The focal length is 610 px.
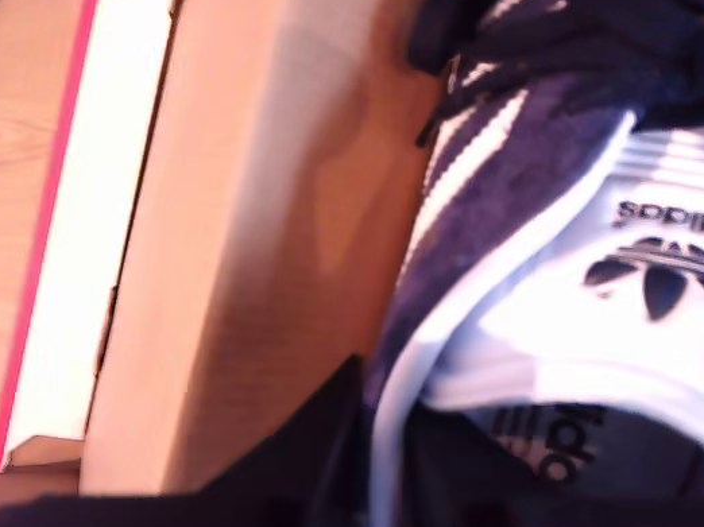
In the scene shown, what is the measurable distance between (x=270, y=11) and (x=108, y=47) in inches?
8.11

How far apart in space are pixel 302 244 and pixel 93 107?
212 mm

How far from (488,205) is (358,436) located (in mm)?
43

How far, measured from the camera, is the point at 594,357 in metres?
0.08

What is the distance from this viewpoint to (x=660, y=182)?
96 millimetres

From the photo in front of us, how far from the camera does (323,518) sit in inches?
3.34

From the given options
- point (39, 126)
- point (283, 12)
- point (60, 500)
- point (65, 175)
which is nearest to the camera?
point (60, 500)

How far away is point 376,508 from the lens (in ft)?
0.32

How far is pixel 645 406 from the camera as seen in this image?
0.08m

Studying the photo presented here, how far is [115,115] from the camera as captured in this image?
308mm

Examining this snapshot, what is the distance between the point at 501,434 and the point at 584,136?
5.0cm

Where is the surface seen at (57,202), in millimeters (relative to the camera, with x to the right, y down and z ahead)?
(-143, -30, 303)

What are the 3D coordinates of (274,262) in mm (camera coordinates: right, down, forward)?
(-17, 0, 138)

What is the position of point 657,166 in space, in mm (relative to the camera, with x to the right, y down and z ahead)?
(49, -16, 97)

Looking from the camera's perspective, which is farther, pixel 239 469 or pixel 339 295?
pixel 339 295

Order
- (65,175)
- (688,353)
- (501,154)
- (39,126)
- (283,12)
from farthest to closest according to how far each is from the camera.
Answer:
(39,126), (65,175), (283,12), (501,154), (688,353)

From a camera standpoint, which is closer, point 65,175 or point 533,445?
point 533,445

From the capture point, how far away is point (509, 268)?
0.299 ft

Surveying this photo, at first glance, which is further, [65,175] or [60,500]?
[65,175]

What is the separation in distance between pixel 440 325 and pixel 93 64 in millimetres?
275

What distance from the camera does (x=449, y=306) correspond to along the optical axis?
0.302 feet

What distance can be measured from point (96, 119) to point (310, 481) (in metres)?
0.27

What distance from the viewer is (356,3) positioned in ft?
0.45
